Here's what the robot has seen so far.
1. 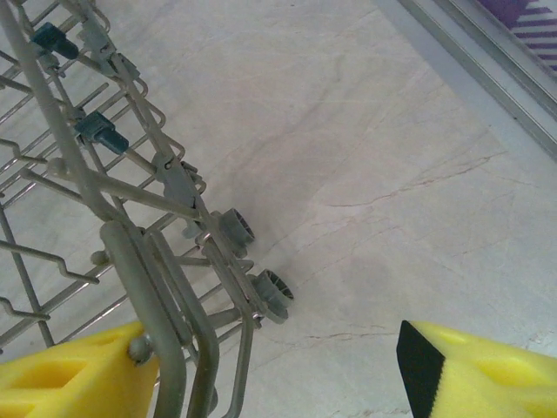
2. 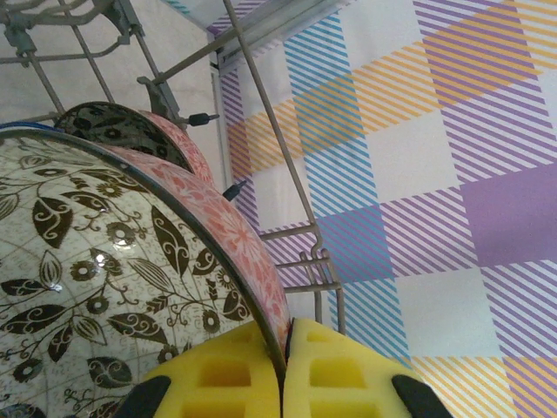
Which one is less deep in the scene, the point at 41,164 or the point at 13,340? The point at 41,164.
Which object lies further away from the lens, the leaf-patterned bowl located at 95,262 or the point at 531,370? The point at 531,370.
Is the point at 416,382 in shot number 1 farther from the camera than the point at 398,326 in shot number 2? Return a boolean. False
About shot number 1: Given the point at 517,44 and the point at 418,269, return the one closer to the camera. The point at 418,269.
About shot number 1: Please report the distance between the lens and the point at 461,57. ~241 mm.
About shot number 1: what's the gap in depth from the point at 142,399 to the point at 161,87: ~200 mm.
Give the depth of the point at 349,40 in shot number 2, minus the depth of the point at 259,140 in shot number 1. 187 mm.
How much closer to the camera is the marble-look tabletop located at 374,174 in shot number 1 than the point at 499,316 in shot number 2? 109 mm.
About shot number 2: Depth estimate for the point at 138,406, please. ~55 mm.
